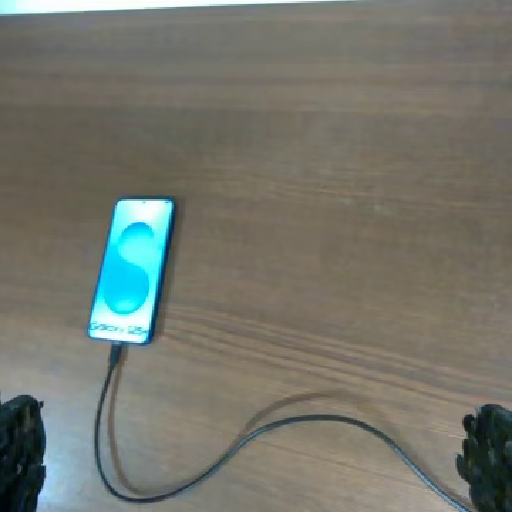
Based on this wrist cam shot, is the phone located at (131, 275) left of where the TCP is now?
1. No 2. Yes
2
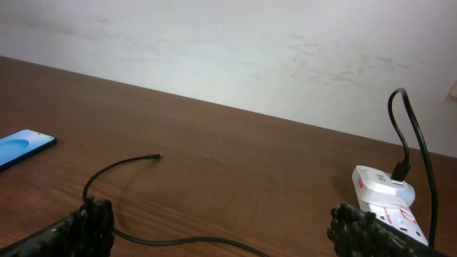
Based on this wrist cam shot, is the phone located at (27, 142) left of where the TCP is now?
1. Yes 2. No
1
